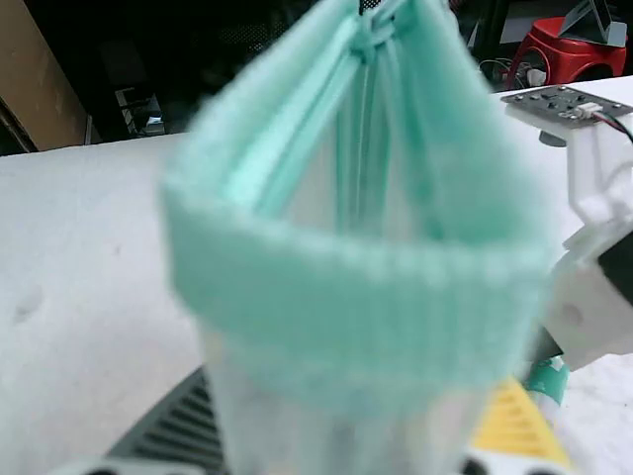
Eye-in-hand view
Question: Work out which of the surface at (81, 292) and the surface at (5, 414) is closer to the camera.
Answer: The closer one is the surface at (5, 414).

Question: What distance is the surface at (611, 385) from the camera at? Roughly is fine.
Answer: 26 cm from the camera.

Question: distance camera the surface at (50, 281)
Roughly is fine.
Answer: That's 32 cm.

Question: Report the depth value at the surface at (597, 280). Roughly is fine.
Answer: I'd say 18 cm.

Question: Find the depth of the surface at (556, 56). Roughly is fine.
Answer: The depth is 159 cm.

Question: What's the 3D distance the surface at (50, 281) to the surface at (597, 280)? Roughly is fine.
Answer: Looks like 33 cm.

